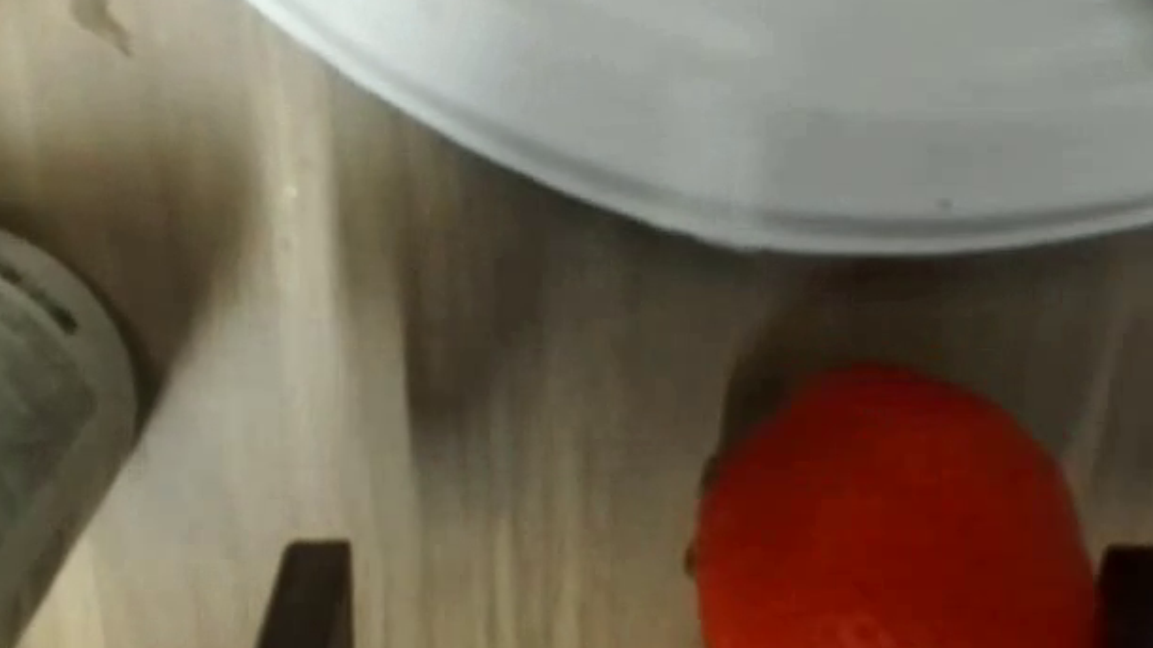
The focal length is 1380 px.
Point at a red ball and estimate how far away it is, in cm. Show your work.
Location: (890, 556)
Endpoints: (696, 564), (1089, 564)
Size in the image = 1089 - 696 = 393 px
Physical size: about 4.2 cm
Depth = focal length * physical size / size in the image = 1380 * 4.2 / 393 = 14.7 cm
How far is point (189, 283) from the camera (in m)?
0.179
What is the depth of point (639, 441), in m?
0.185
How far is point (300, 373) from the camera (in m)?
0.184
